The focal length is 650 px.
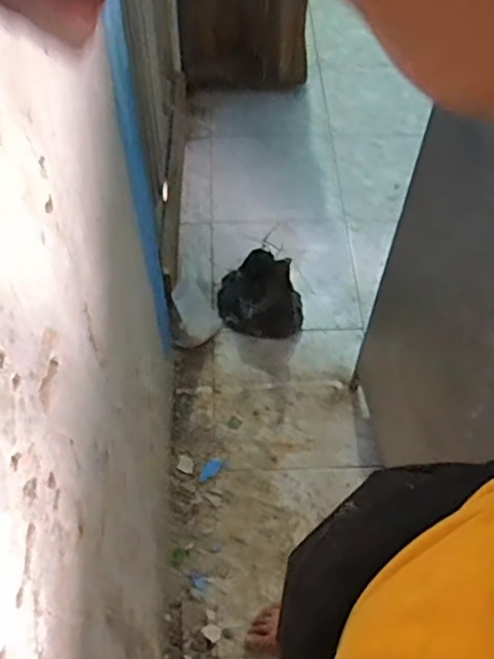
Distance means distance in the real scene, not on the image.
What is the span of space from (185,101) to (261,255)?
68.4 centimetres

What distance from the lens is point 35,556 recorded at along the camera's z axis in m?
0.490

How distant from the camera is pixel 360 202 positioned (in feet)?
6.513

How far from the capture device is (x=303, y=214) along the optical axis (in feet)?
6.540

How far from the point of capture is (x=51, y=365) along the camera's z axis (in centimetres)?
55.0

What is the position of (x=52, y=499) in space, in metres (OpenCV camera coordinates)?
(-0.163, 0.143, 0.538)

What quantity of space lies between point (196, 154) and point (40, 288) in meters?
1.655

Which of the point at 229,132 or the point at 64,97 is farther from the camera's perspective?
the point at 229,132

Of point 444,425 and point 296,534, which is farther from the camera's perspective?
point 296,534

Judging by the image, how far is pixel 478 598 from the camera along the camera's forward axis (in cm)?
30.3

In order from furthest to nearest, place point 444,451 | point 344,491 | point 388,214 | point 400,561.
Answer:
point 388,214 > point 344,491 > point 444,451 > point 400,561

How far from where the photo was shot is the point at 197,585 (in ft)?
4.285

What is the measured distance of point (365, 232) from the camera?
1.854 meters

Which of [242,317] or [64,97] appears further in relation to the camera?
[242,317]

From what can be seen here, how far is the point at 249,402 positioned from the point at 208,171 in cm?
84.3

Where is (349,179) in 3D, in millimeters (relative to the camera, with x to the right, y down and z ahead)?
(309, -448, 1971)

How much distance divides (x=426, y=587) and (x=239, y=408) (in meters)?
1.214

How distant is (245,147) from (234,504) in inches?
44.68

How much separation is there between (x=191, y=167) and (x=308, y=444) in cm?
104.7

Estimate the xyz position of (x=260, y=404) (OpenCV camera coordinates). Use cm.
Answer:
(3.3, 18.4, 157.0)

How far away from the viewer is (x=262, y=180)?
200.4 cm

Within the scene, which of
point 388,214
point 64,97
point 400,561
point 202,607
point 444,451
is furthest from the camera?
point 388,214

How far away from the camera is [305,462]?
1.486m
